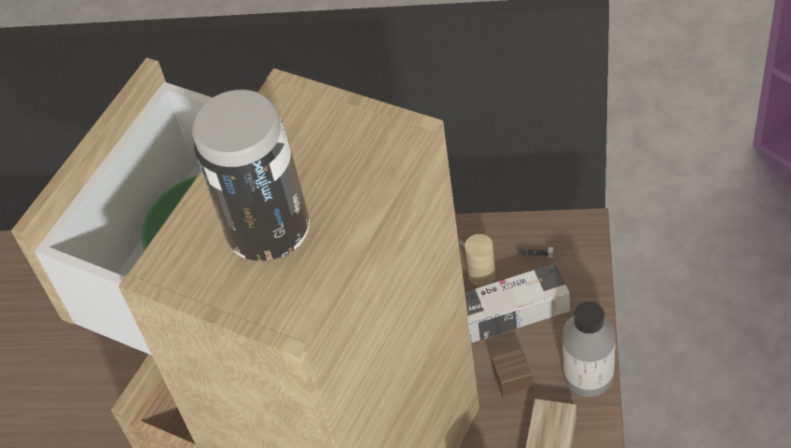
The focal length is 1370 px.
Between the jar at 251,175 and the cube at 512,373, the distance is 2 ft.
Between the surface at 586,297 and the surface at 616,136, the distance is 4 ft.
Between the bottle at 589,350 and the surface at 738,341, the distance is 4 ft.
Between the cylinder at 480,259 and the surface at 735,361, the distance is 3 ft.
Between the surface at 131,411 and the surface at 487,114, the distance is 2 ft.
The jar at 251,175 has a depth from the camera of 3 ft.
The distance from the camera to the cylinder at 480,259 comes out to 5 ft.
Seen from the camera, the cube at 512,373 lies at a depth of 5 ft.
